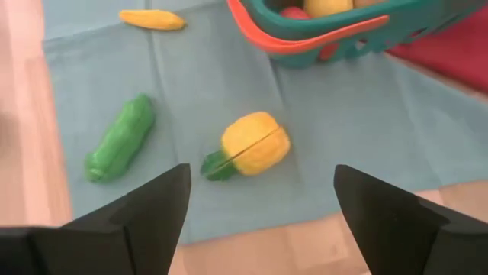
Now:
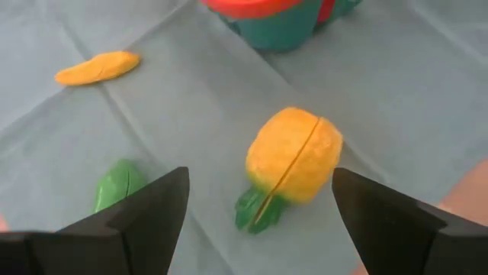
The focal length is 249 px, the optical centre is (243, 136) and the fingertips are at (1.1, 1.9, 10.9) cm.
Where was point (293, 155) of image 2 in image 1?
[250, 144]
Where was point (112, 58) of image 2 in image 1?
[165, 16]
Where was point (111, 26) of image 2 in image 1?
out of view
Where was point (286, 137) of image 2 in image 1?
[250, 130]
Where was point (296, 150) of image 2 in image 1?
[253, 142]
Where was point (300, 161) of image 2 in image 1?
[252, 149]
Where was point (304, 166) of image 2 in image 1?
[254, 153]
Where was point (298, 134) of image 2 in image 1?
[259, 132]
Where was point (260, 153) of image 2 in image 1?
[231, 133]
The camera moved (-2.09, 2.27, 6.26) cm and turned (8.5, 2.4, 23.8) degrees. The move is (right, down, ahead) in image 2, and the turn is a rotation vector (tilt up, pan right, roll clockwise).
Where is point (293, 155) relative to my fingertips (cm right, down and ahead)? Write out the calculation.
Same point in image 1: (250, 144)
Lens distortion: small
With the camera's turn undone = (250, 144) rotated by (-8.5, -2.4, -23.8) degrees = (250, 179)
Parallax in x = 250 - 293 = -43 px
Pixels from centre = 250 - 243 = 7 px
Depth = (focal length × move right - pixels from centre × move ahead) / parallax = (249 × (-2.09) - 7 × 6.26) / (-43) = (-520.41 - 43.82) / (-43) = -564.23 / (-43) = 13.1 cm
Right of the camera = (x - centre x) × depth / focal length = (293 - 243) × 13.1 / 249 = 2.6 cm
Down from the camera = (y - centre y) × depth / focal length = (155 - 136) × 13.1 / 249 = 1.0 cm
From the fingertips = (right, down, depth) - fingertips = (2.6, 1.0, 13.1) - (1.1, 1.9, 10.9) = (1.5, -0.9, 2.2) cm
If I closed now, would that point be between the fingertips? no
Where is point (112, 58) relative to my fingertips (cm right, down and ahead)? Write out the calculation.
Same point in image 1: (165, 16)
Lens distortion: small
With the camera's turn undone = (165, 16) rotated by (-8.5, -2.4, -23.8) degrees = (124, 98)
Parallax in y = 98 - 58 = 40 px
Pixels from centre = 98 - 136 = -38 px
Depth = (focal length × move down - pixels from centre × move ahead) / parallax = (249 × 2.27 - (-38) × 6.26) / 40 = (565.23 - (-237.88)) / 40 = 803.11 / 40 = 20.1 cm
Right of the camera ≈ -10.7 cm
Down from the camera ≈ -6.4 cm
From the fingertips = (right, down, depth) - fingertips = (-10.7, -6.4, 20.1) - (1.1, 1.9, 10.9) = (-11.8, -8.3, 9.2) cm
If I closed now, would that point be between the fingertips? no
